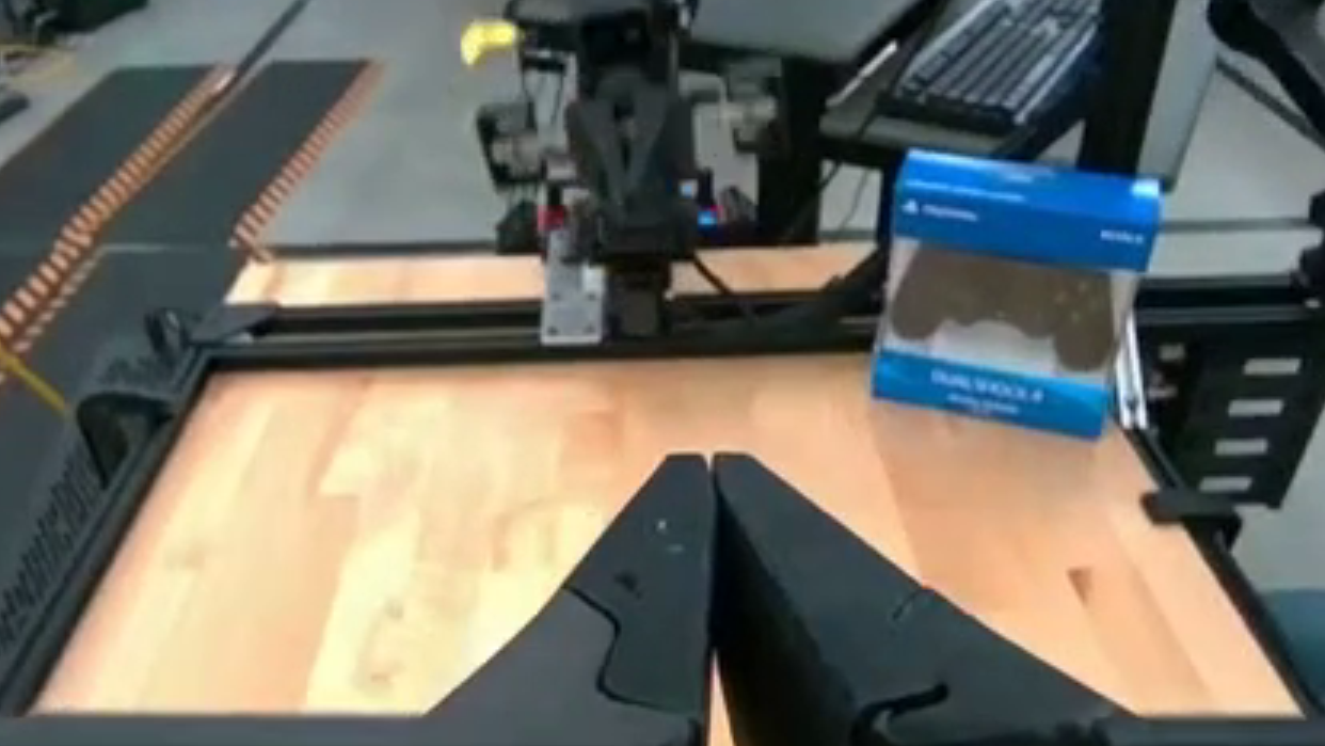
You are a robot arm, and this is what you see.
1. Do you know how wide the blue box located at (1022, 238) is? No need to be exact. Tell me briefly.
Close to 165 mm.
